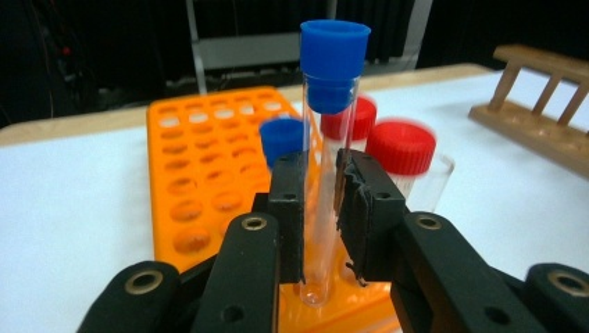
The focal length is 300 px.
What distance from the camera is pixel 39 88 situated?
108.3 cm

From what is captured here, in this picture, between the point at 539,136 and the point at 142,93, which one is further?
the point at 142,93

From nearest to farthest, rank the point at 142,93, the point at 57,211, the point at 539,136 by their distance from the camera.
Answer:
the point at 57,211 → the point at 539,136 → the point at 142,93

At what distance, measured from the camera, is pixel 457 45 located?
126.3cm

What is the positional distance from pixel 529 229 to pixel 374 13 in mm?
2339

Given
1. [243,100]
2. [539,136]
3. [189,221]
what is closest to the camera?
[189,221]

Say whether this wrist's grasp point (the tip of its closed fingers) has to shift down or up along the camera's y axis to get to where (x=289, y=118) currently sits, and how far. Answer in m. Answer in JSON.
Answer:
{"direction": "up", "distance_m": 0.023}

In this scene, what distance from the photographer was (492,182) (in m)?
0.274

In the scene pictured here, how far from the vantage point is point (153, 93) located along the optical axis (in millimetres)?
1547

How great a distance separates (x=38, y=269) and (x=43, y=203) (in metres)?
0.070

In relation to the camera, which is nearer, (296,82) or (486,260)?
(486,260)

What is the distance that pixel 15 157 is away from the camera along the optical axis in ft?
0.924

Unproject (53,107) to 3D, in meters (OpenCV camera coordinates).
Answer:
(-0.915, -0.227, 1.134)

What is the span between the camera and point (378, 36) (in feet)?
7.647

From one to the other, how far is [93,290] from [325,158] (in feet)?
0.587

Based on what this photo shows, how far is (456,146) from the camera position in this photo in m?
0.323

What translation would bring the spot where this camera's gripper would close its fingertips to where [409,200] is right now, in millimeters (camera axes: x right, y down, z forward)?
(36, 6, 7)

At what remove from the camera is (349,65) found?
0.064 m

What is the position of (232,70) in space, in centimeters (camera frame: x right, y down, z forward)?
(-43.7, -68.4, 212.1)

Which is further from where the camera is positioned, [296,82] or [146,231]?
[296,82]

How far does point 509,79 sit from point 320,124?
365 millimetres

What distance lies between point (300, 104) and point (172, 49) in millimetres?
1794

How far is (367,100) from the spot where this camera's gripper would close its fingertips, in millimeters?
38

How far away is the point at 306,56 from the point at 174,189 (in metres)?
0.145

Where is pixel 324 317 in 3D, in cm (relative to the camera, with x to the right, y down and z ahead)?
(1.2, 6.0, 12.1)

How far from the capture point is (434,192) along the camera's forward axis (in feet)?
0.383

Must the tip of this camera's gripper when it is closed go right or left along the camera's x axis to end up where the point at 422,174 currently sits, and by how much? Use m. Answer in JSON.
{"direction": "right", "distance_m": 0.030}
